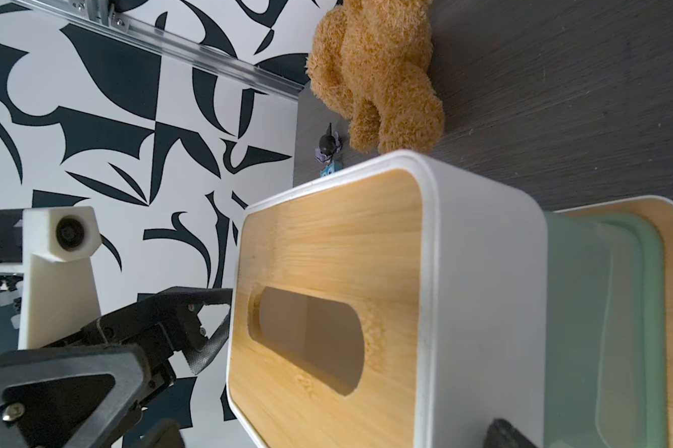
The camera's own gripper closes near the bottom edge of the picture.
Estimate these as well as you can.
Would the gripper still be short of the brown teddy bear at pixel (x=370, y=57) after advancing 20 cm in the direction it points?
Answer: Yep
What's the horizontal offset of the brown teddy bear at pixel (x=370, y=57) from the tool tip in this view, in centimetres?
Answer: Right: 3.7 cm
